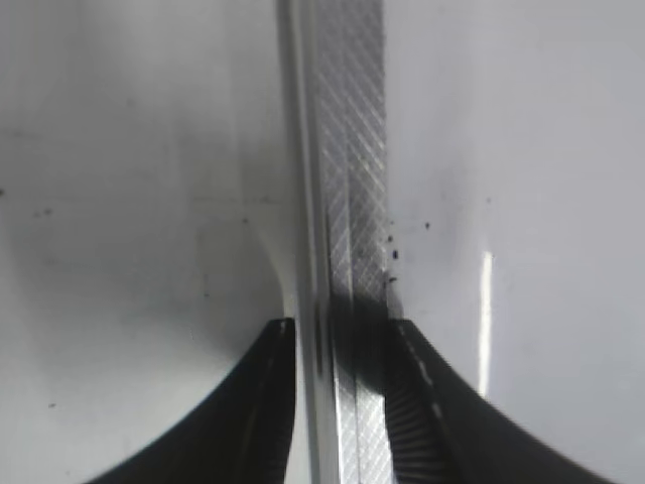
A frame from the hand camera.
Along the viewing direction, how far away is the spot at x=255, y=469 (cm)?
I'd say 6.8cm.
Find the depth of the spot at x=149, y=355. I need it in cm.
Depth: 11.3cm.
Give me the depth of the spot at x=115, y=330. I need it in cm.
That's 11.0cm.
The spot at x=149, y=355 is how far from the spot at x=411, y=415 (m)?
About 0.060m, straight-line.
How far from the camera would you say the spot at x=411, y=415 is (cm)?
That's 8.9cm.
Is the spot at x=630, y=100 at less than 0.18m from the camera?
yes
